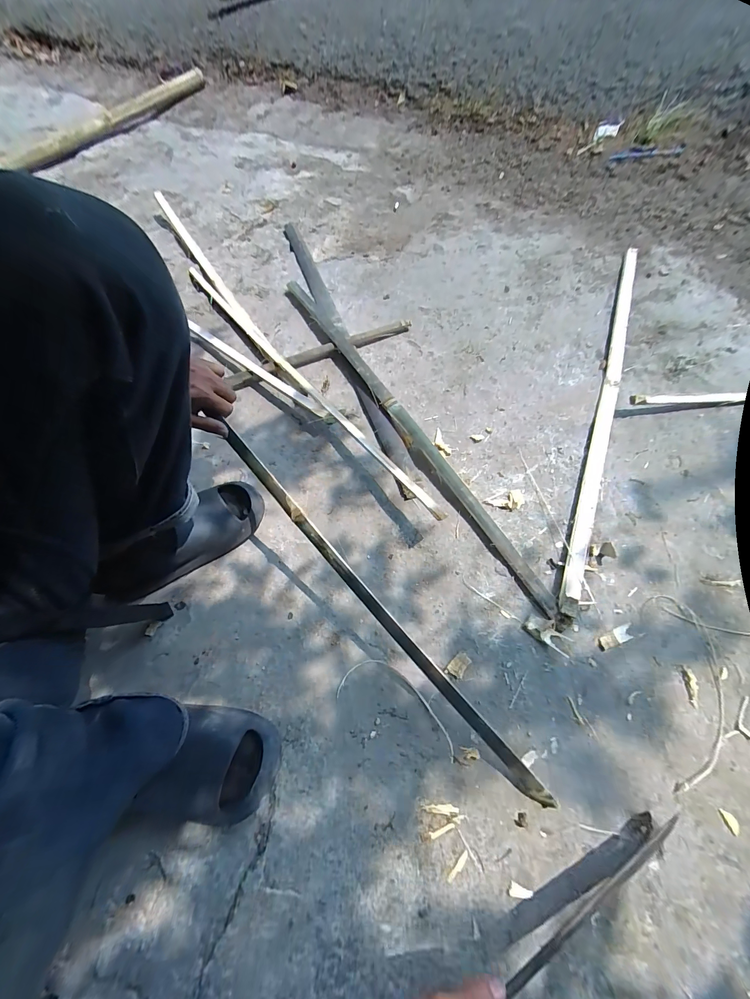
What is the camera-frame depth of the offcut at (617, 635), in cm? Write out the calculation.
Edge pixels: (597, 644), (629, 632)
Actual size parallel to the image plane ≈ 5.1 cm
Size in pixels = √((629 - 597)² + (644 - 632)²) = 34 px
Focal length ≈ 340 px
Distance = focal length × actual size / size in pixels = 340 × 5.1 / 34 = 51.0 cm
